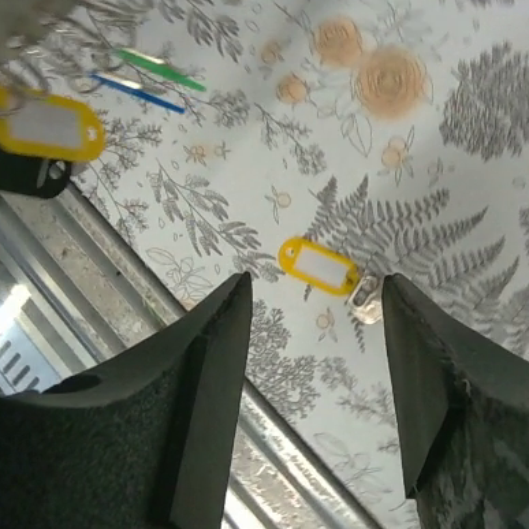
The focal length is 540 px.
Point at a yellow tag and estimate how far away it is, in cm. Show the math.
Location: (305, 260)
Edge pixels: (281, 247), (355, 285)
Apparent span = sqrt((355 - 281)^2 + (285 - 247)^2) = 83 px
True span ≈ 4.9 cm
Distance from the camera = focal length * true span / apparent span = 540 * 4.9 / 83 = 31.9 cm
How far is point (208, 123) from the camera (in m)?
0.329
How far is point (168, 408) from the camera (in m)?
0.070
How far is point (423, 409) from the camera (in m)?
0.094
